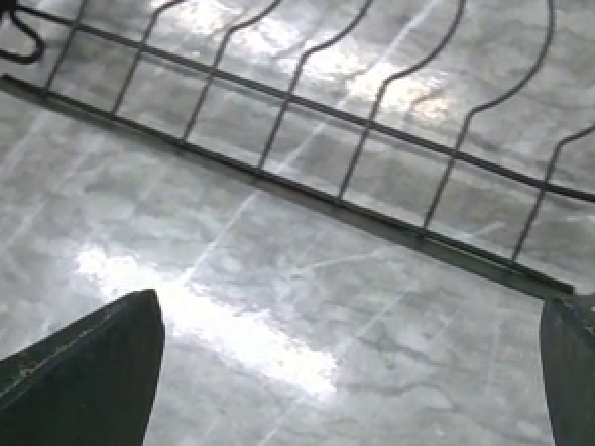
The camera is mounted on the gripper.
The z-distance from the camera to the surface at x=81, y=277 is 37.7 cm.
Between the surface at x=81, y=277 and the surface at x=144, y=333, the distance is 24.6 cm.
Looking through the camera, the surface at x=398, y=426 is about 32.5 cm away.
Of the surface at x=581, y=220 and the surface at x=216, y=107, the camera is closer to the surface at x=581, y=220.
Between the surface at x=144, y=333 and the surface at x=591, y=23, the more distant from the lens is the surface at x=591, y=23.
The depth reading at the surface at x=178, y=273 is 36.0 cm.
